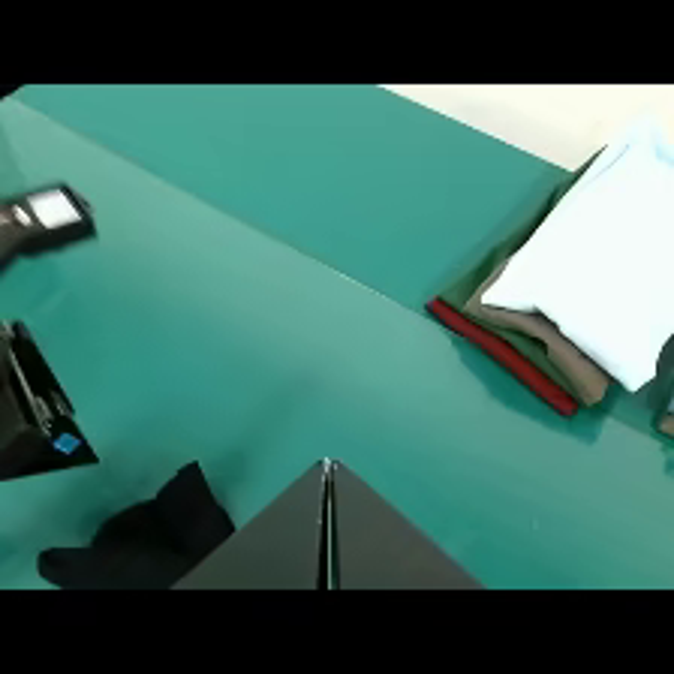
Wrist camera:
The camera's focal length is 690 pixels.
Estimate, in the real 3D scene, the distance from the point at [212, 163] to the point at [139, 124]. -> 11.9 cm
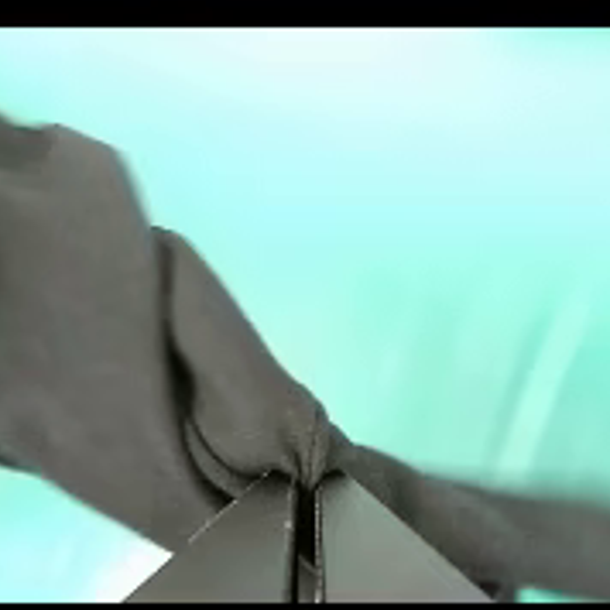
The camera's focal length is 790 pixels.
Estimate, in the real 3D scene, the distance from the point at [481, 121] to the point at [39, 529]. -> 38.8 cm
